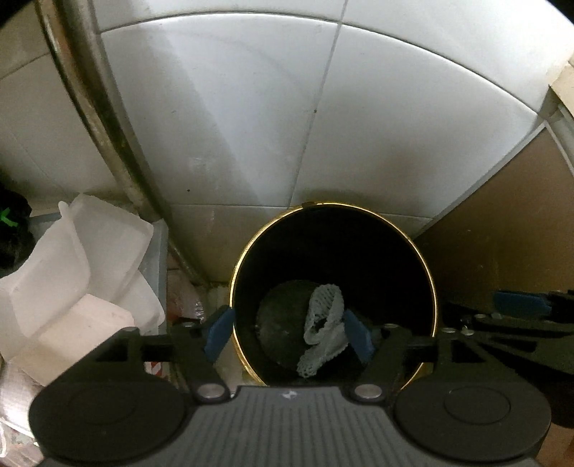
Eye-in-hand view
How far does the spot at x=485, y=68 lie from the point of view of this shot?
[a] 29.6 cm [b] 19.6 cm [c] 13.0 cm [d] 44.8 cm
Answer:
c
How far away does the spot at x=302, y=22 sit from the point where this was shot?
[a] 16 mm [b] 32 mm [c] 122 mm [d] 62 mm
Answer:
c
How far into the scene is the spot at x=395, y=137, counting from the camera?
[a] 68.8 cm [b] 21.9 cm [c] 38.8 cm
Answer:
b
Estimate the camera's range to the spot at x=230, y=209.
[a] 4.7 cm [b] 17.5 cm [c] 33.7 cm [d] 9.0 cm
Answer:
c
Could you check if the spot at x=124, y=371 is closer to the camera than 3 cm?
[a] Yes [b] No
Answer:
b
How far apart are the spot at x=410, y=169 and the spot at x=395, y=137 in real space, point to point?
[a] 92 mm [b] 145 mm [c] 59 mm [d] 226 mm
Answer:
c
